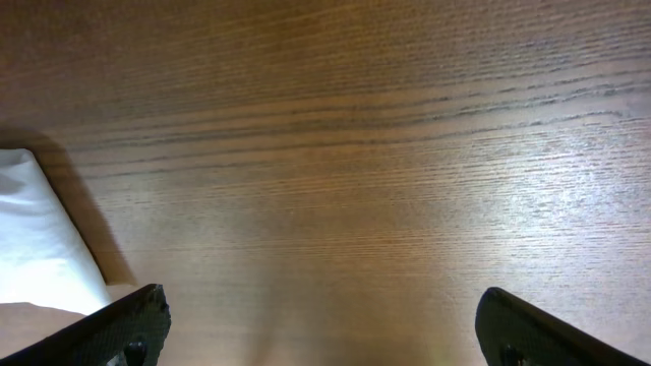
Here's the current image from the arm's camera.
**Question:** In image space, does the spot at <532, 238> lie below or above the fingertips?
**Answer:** In the frame, the spot at <532, 238> is above the fingertips.

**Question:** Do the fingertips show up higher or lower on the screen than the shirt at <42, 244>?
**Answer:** The fingertips are lower in the photo.

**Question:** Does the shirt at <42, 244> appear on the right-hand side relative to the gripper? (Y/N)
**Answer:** N.

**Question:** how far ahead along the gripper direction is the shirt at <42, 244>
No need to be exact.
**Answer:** 5 in in the pointing direction.

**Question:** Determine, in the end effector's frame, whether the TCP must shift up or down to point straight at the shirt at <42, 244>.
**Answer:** It's down in the gripper's frame.

